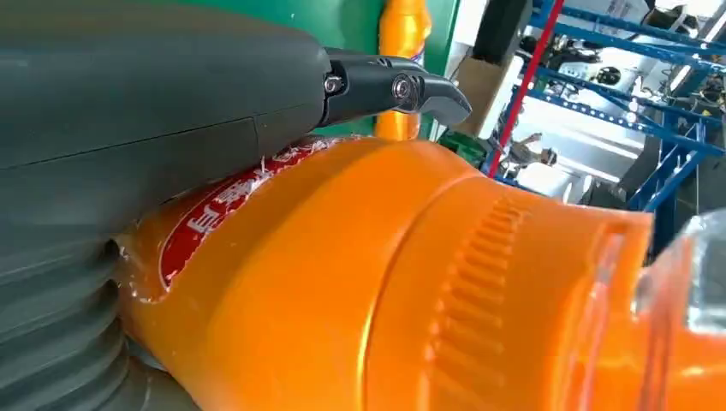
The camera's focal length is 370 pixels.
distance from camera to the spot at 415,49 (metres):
0.549
